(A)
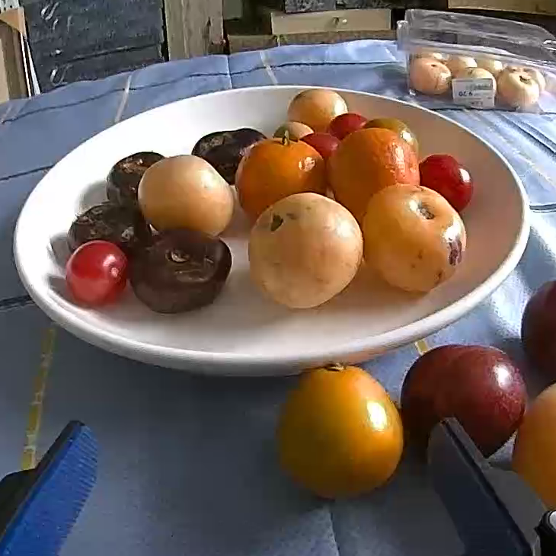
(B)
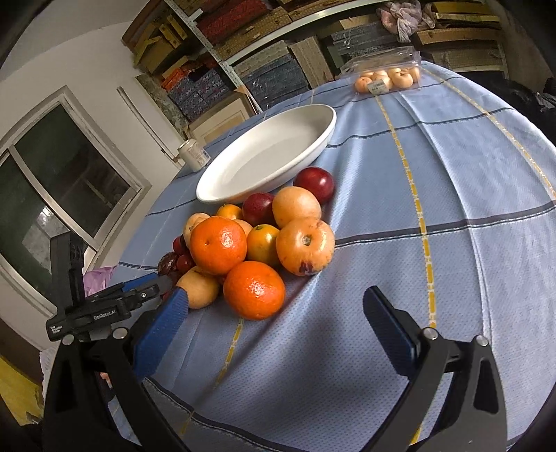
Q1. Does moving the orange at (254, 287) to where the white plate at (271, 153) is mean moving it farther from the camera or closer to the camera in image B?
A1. Farther.

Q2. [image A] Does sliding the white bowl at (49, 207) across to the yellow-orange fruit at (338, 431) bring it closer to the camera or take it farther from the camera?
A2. Closer.

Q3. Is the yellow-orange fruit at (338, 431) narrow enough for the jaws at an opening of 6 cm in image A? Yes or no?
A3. Yes.

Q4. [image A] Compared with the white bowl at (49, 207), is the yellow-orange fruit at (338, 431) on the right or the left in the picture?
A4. Right.

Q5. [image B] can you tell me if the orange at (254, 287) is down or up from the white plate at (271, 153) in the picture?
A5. Down.

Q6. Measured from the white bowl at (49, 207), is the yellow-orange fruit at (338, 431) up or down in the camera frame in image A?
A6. Down.

